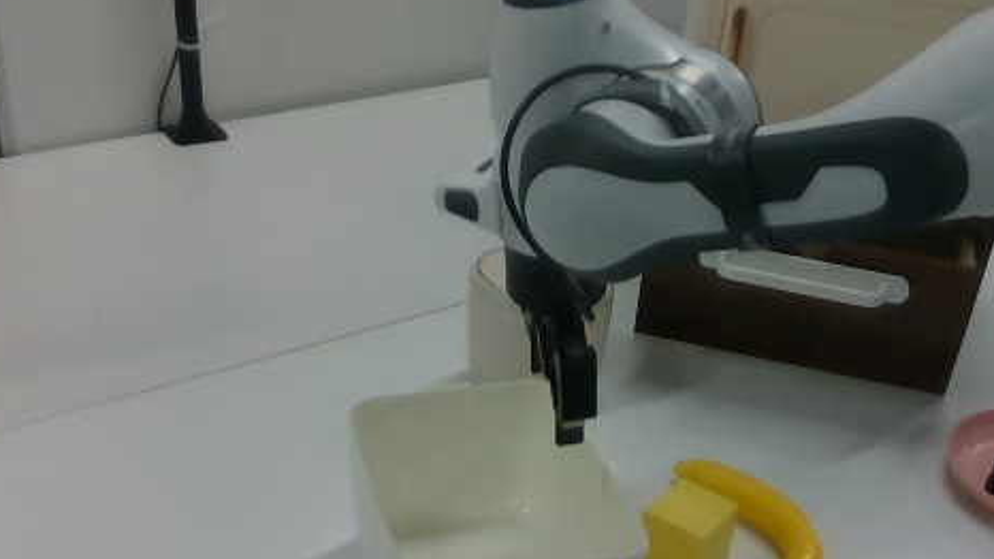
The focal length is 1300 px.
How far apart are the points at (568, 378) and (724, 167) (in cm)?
27.5
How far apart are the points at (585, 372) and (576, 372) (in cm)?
0.6
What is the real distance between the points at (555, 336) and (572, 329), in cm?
1.3
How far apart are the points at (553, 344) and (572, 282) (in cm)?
5.4
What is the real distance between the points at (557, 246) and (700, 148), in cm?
10.4
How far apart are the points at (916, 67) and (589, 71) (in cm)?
21.7
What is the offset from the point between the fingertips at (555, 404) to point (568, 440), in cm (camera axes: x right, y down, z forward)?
0.9, 2.7, -5.0
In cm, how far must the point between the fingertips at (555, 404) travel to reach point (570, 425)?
6.2
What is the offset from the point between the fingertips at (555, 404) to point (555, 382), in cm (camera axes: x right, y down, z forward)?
0.0, -1.6, -7.3
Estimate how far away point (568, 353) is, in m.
0.92
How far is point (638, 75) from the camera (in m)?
0.78
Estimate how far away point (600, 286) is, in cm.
92.9
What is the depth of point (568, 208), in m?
0.72
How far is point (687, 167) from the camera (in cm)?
68.9
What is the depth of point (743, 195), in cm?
68.2
